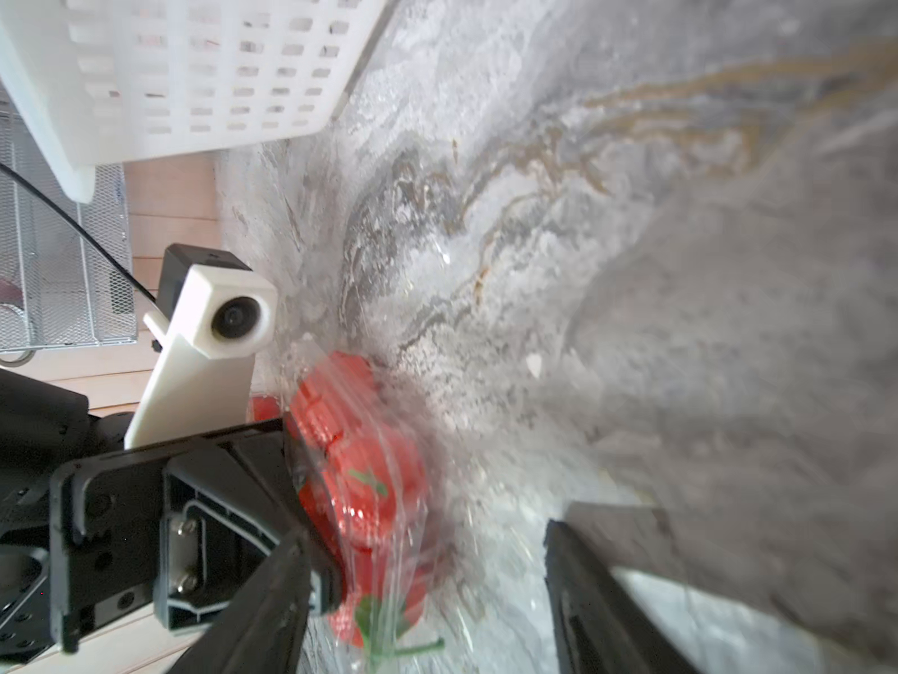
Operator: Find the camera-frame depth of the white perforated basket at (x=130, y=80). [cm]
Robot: 11.8
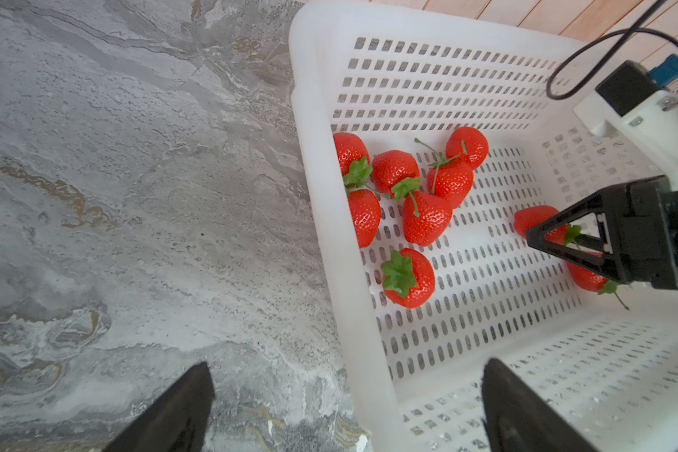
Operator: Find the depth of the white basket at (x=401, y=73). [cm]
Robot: 23.1
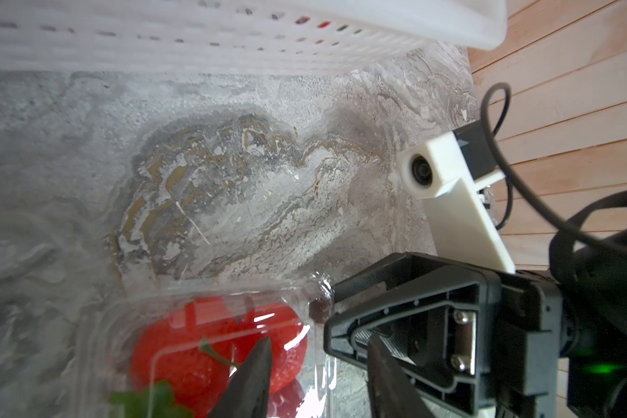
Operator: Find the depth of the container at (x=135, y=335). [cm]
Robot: 10.4
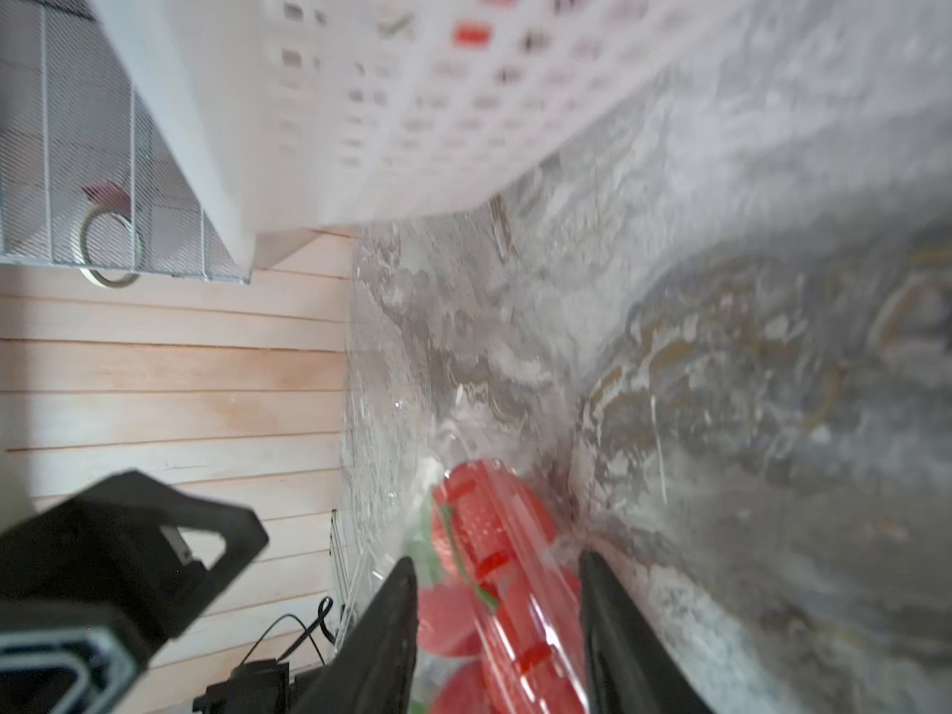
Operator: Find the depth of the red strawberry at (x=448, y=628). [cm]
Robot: 12.4
